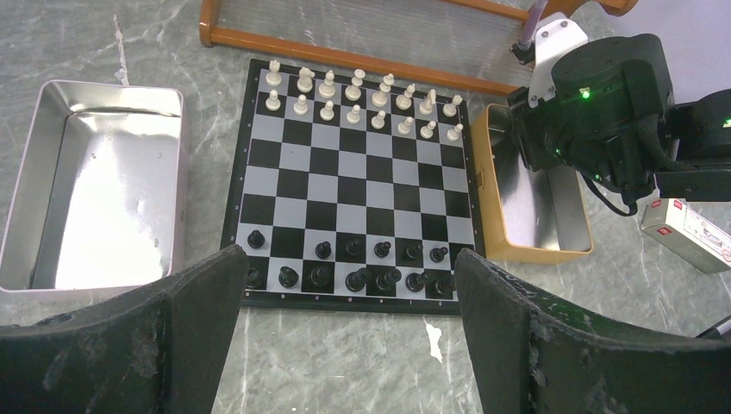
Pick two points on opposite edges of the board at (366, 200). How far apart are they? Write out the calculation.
Actual size: about 27.8 cm
Edge pixels: (231, 179), (479, 218)
Size in the image = sqrt((479 - 231)^2 + (218 - 179)^2) = 251 px
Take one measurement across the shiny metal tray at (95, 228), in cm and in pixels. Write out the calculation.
Actual size: about 19.1 cm
Edge pixels: (89, 289), (105, 84)
Size in the image = sqrt((105 - 89)^2 + (289 - 84)^2) = 206 px
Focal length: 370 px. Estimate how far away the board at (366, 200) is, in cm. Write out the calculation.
Depth = focal length * actual size / size in the image = 370 * 27.8 / 251 = 41.0 cm
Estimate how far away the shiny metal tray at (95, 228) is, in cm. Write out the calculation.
Depth = focal length * actual size / size in the image = 370 * 19.1 / 206 = 34.3 cm
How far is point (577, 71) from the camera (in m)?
0.289
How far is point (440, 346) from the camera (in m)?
0.382
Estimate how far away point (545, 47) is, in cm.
34.9
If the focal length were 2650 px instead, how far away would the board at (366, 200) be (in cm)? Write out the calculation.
Depth = focal length * actual size / size in the image = 2650 * 27.8 / 251 = 293.5 cm
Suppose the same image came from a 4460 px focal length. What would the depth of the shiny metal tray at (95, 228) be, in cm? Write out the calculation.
Depth = focal length * actual size / size in the image = 4460 * 19.1 / 206 = 413.5 cm
